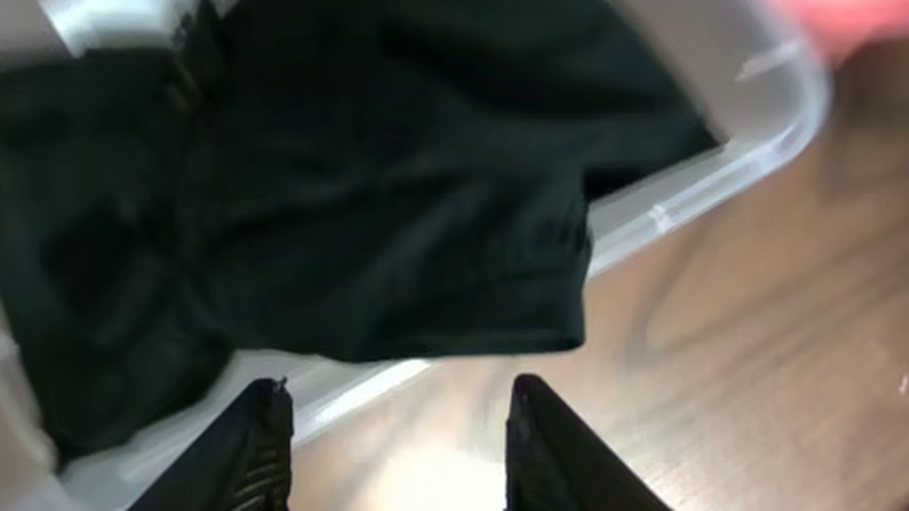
To bring the tool in line with the black garment at [289, 188], nudge it left.
Moving straight along its axis, the tool tip reaches the level of the black garment at [289, 188] after 17.5 cm.
